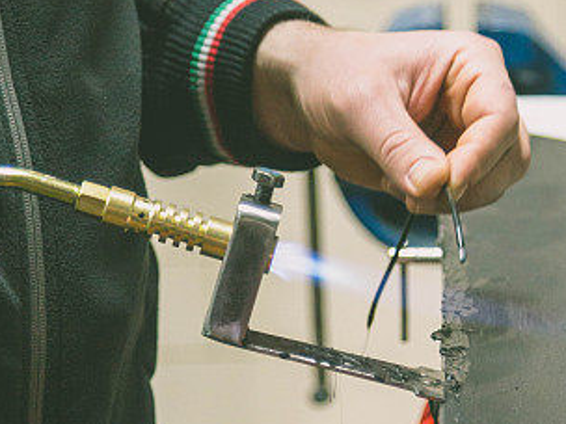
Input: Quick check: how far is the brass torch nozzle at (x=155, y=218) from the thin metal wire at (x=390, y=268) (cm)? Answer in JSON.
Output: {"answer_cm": 11.5}
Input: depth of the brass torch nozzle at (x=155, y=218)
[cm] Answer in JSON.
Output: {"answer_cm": 79.8}
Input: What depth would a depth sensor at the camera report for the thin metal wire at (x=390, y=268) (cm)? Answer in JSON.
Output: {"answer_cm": 85.1}
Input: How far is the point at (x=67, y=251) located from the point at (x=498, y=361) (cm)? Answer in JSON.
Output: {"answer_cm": 21.6}
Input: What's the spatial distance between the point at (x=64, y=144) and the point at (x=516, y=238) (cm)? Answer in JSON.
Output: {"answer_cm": 23.2}
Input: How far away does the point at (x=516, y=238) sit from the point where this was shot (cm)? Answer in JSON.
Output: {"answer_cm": 94.6}
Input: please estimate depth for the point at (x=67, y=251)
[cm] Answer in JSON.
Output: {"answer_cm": 87.5}
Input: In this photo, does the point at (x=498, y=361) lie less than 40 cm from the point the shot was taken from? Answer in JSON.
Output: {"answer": false}
